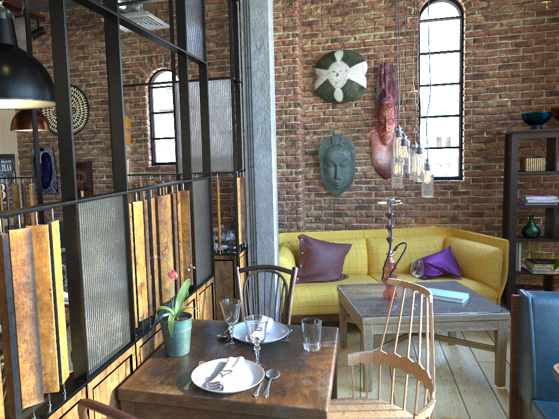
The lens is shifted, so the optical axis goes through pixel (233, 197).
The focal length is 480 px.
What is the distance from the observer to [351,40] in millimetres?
4805

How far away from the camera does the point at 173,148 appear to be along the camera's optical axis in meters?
5.53

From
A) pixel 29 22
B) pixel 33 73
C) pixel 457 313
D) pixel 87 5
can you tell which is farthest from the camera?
pixel 29 22

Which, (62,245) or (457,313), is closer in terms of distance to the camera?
(457,313)

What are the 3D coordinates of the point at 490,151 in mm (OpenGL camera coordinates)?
(2440, 435, -4575)

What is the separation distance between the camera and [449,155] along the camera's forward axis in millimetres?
4791

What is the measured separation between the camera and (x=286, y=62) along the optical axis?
4.63 meters

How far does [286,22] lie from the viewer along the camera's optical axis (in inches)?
181

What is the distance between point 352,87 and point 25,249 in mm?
4023

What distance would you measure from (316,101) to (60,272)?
3.92 metres

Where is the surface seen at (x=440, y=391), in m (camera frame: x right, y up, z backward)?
(1.31, -1.24, -3.06)

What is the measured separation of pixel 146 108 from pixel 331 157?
215 centimetres

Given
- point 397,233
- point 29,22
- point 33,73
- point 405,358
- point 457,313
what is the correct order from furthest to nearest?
point 397,233 > point 29,22 > point 457,313 > point 33,73 > point 405,358

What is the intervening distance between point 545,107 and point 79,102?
4.82 meters

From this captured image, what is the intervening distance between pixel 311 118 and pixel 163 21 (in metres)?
1.97

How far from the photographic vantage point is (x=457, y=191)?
4.69 meters

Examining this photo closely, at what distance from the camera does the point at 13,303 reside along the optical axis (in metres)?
1.31

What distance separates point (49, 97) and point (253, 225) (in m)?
1.76

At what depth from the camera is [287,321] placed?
8.65 ft

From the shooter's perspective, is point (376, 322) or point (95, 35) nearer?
point (376, 322)

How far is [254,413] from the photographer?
1610 millimetres

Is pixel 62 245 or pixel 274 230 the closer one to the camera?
pixel 274 230

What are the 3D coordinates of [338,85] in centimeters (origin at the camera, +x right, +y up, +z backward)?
(103, 110, -476)
